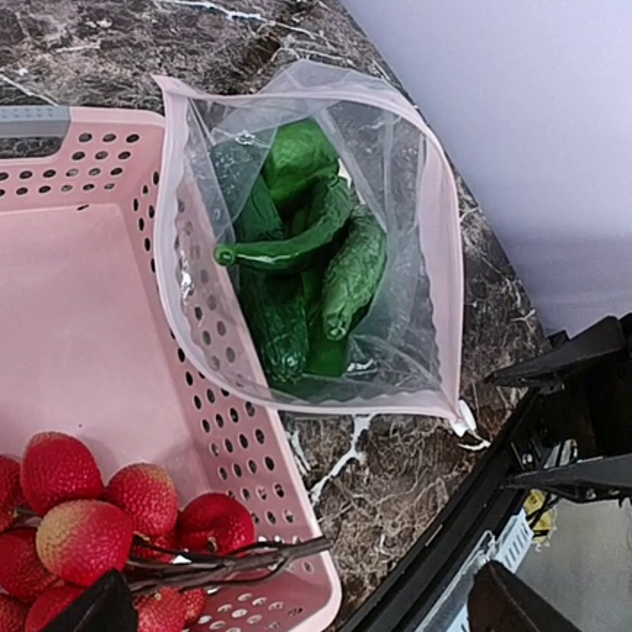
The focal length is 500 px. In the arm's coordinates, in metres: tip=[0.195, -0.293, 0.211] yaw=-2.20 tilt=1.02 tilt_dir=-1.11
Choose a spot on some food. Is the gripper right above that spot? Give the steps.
Food: pixel (82, 536)
Going straight down, the gripper lands at: (84, 559)
Offset right in the picture ≈ -0.020 m
Offset up in the picture ≈ 0.011 m
Picture right, in the arm's axes = (cos(yaw), sin(yaw)) = (cos(-2.20), sin(-2.20)) = (-0.589, -0.808)
Picture up, in the arm's axes = (-sin(yaw), cos(yaw)) = (0.808, -0.589)
Move = offset right · picture right + offset up · picture up = -0.020 · (-0.589, -0.808) + 0.011 · (0.808, -0.589) = (0.021, 0.010) m
New position = tip + move = (0.195, -0.293) + (0.021, 0.010) = (0.216, -0.283) m
Distance to move = √(0.021² + 0.010²) = 0.023 m
Lined up (within 0.02 m)? 0.023 ≥ 0.02, so no
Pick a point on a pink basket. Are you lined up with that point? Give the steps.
Pink basket: pixel (2, 314)
Going straight down, the gripper lands at: (84, 559)
Offset right in the picture ≈ -0.065 m
Offset up in the picture ≈ 0.128 m
Picture right, in the arm's axes = (cos(yaw), sin(yaw)) = (cos(-2.20), sin(-2.20)) = (-0.589, -0.808)
Picture up, in the arm's axes = (-sin(yaw), cos(yaw)) = (0.808, -0.589)
Move = offset right · picture right + offset up · picture up = -0.065 · (-0.589, -0.808) + 0.128 · (0.808, -0.589) = (0.142, -0.023) m
New position = tip + move = (0.195, -0.293) + (0.142, -0.023) = (0.337, -0.316) m
Distance to move = √(0.142² + (-0.023)²) = 0.144 m
Lined up (within 0.02 m)? 0.144 ≥ 0.02, so no
